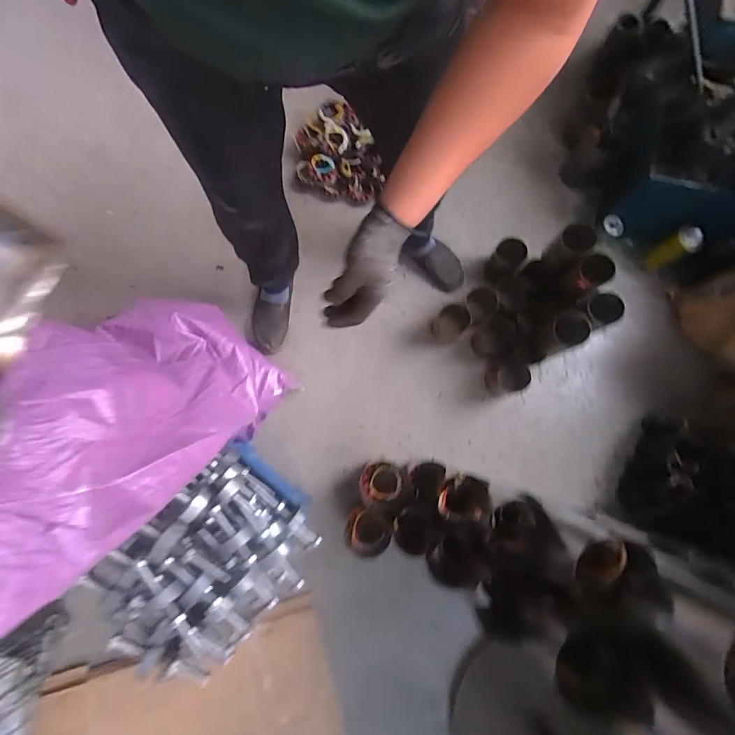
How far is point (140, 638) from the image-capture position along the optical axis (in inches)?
33.24

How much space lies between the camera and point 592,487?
1.202m

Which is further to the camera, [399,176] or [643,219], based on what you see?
[643,219]

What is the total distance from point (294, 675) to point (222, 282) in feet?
3.723

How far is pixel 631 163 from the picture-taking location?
3.856ft

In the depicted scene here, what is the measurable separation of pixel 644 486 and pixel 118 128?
192.2 centimetres

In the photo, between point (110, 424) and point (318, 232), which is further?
point (318, 232)

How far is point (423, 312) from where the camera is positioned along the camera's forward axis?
1237mm

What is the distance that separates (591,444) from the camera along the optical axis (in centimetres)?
121.4

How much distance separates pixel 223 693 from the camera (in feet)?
3.530

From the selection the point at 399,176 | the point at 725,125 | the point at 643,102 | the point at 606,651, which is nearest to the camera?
the point at 399,176

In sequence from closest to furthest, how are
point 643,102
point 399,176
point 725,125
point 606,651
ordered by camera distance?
point 399,176 → point 606,651 → point 725,125 → point 643,102

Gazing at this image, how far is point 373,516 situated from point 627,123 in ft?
4.503

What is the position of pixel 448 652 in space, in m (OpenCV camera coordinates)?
(0.221, 0.774, 1.105)

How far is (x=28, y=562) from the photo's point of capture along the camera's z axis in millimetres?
471

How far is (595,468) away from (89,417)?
127.5cm

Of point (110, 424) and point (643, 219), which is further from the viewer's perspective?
point (643, 219)

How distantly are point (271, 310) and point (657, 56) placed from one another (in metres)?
1.349

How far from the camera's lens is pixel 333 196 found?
128.6 centimetres

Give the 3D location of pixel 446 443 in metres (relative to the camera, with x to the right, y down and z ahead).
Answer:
(0.232, 0.222, 1.193)

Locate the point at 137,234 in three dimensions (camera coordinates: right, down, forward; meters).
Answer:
(-0.748, -0.432, 1.324)

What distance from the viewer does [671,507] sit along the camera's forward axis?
1.057m

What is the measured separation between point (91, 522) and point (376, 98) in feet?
2.643
